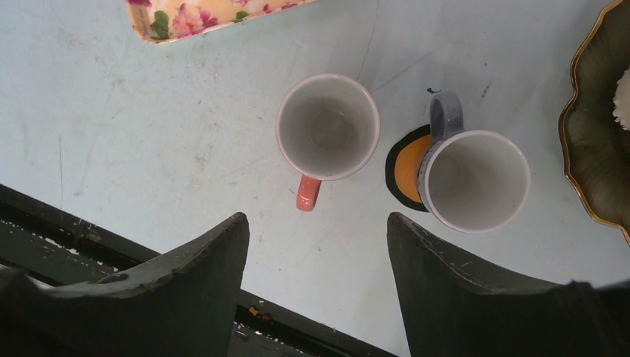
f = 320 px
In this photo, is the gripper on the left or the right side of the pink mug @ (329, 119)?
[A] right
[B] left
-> B
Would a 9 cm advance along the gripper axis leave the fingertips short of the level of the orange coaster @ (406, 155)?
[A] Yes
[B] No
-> A
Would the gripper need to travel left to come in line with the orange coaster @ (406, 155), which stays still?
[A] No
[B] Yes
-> A
